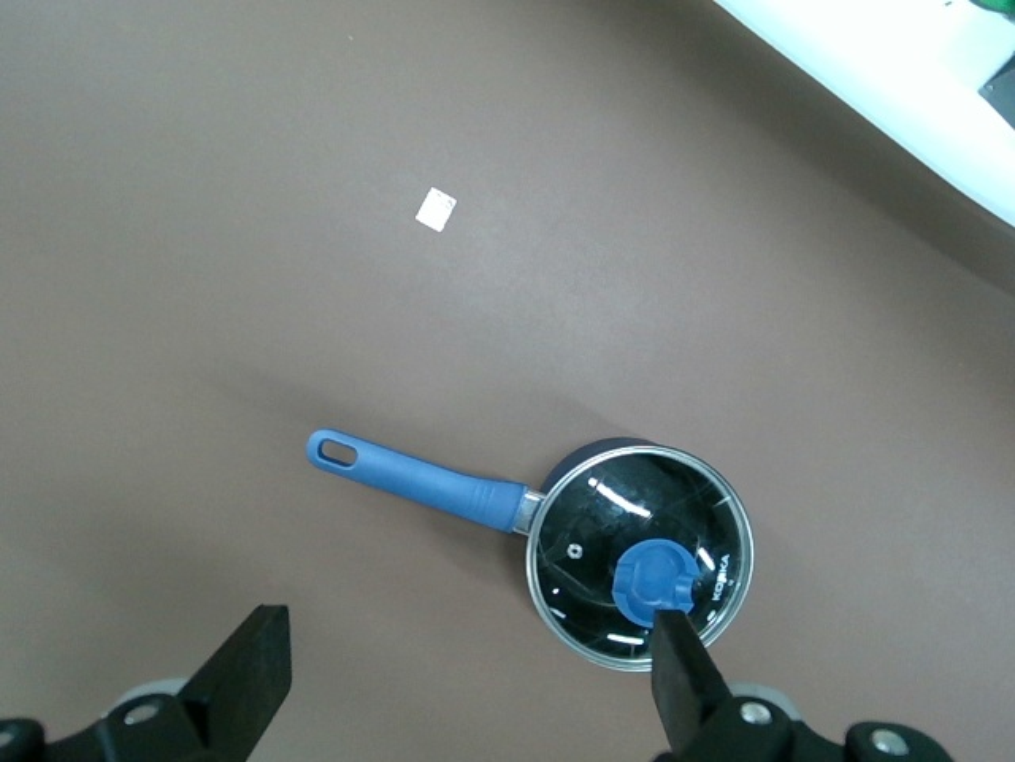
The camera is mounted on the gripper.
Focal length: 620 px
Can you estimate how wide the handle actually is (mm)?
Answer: 29 mm
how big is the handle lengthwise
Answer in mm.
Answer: 159 mm
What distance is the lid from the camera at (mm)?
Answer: 488 mm
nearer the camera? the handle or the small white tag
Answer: the handle
